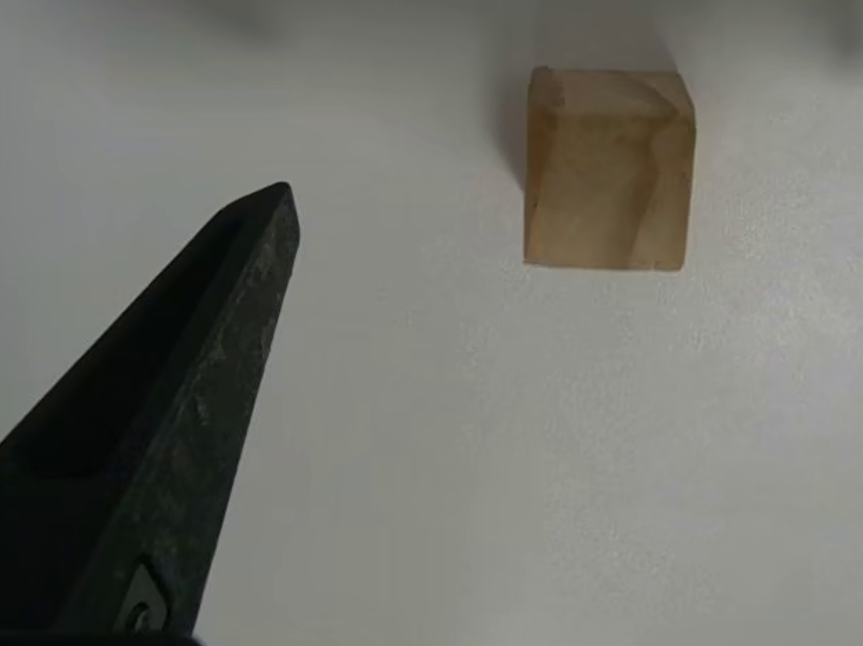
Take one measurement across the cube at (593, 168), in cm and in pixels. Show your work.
Real size ≈ 2.5 cm
Endpoints: (528, 167), (692, 172)
Size in pixels = √((692 − 528)² + (172 − 167)²) = 164 px
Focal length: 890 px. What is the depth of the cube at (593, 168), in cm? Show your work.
Depth = focal length × real size ÷ size in pixels = 890 × 2.5 ÷ 164 = 13.6 cm
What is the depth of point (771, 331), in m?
0.175
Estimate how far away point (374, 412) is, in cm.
18.6
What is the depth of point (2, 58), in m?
0.157
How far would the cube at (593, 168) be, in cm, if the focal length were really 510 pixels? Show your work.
Depth = focal length × real size ÷ size in pixels = 510 × 2.5 ÷ 164 = 7.8 cm
